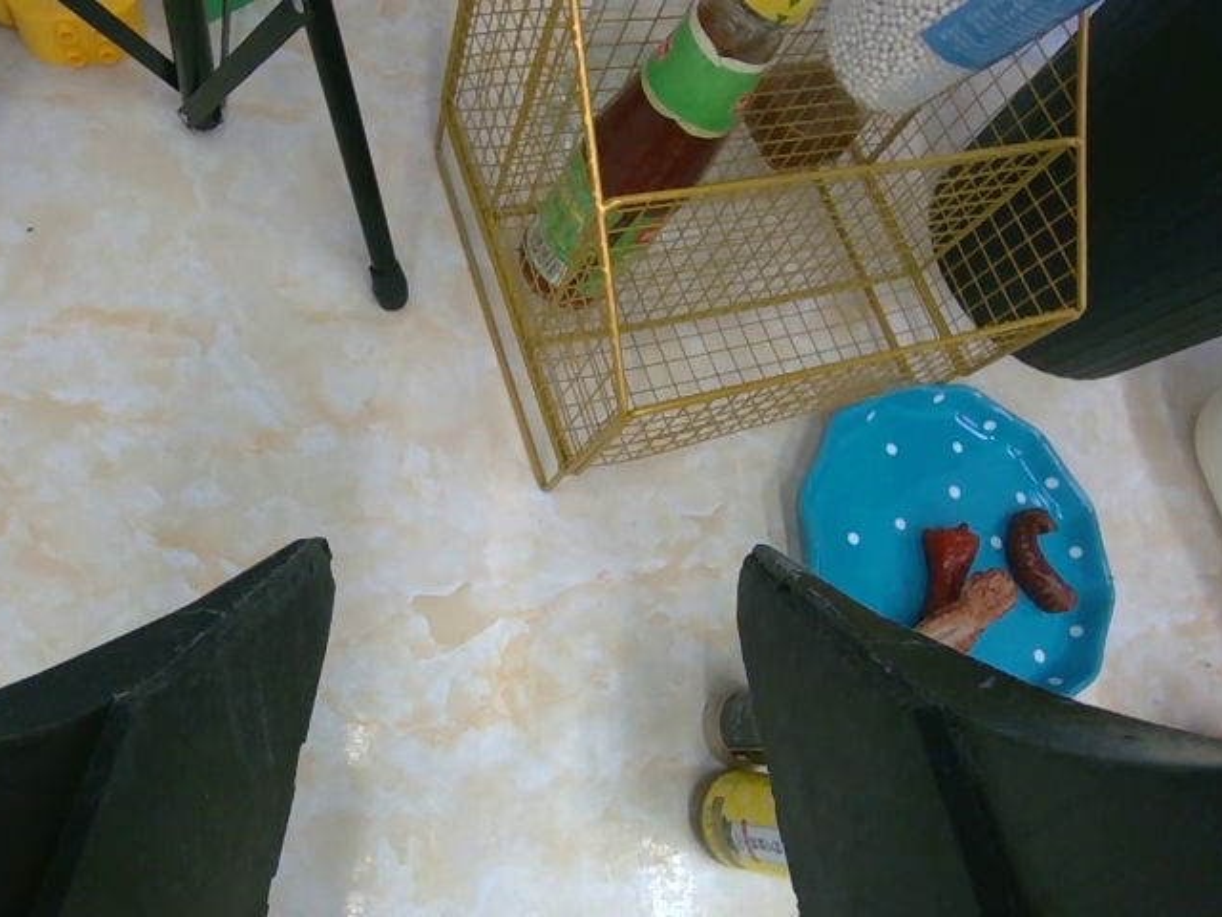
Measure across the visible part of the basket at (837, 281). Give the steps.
True span ≈ 34.0 cm
Edge pixels: (464, 244), (1083, 244)
Span in pixels = 1083 - 464 = 619 px
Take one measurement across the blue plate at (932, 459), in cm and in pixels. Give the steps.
True span ≈ 19.0 cm
Edge pixels: (819, 452), (1111, 586)
Span in pixels = √((1111 - 819)² + (586 - 452)²) = 321 px
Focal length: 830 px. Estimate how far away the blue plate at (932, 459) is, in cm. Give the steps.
Depth = focal length × true span / span in pixels = 830 × 19.0 / 321 = 49.1 cm
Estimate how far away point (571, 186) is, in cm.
35.7
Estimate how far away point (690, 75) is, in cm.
29.2
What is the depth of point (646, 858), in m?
0.384
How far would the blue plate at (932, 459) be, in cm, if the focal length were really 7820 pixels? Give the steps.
Depth = focal length × true span / span in pixels = 7820 × 19.0 / 321 = 462.9 cm
